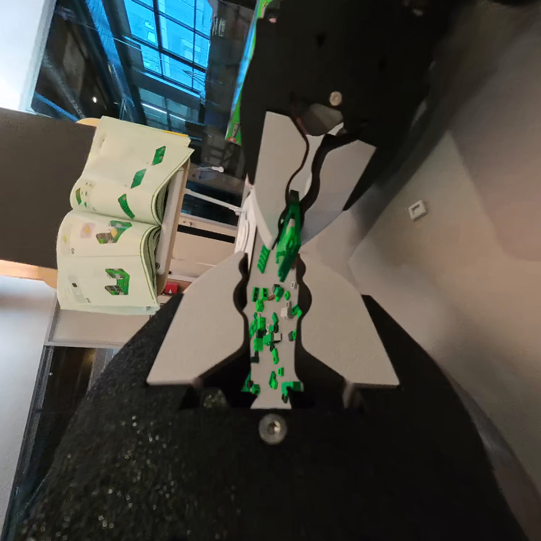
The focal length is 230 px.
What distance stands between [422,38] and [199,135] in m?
5.405

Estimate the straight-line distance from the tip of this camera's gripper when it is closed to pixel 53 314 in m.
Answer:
4.153

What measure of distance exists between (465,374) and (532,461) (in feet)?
0.094

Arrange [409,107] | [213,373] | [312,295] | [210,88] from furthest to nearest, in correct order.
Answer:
[210,88] > [409,107] > [312,295] > [213,373]

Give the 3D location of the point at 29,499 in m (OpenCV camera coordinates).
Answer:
(-3.279, 3.115, 3.088)

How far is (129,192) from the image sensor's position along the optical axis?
0.396m

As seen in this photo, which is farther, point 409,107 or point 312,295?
point 409,107

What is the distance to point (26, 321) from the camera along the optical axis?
2.942 meters

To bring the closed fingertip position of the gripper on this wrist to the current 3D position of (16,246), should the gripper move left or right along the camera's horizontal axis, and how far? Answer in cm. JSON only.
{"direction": "left", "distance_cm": 47.3}

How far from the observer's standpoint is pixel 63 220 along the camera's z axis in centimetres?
41.6

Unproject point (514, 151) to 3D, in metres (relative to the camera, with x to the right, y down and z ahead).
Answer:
(0.100, -0.049, 0.093)

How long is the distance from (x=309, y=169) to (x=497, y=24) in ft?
0.627

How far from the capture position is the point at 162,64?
4312mm

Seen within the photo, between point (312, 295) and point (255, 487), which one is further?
point (312, 295)

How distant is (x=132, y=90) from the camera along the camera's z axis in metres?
4.500

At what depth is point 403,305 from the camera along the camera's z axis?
0.417ft

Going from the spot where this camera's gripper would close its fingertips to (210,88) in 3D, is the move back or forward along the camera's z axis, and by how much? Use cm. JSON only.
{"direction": "forward", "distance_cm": 381.0}

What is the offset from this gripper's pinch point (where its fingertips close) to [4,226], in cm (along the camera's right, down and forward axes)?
(-49.5, -7.2, 27.7)

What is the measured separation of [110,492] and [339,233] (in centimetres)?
19.1

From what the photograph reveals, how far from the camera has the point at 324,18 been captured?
96 millimetres

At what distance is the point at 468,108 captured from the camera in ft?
0.370

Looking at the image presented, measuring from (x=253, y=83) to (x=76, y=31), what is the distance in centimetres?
532.6

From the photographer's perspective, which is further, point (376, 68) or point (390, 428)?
point (376, 68)

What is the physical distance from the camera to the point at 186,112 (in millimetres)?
4820

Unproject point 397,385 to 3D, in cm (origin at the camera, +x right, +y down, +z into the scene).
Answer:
(3.5, 3.1, 6.2)

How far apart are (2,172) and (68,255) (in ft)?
0.692

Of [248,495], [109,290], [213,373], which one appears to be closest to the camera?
[248,495]
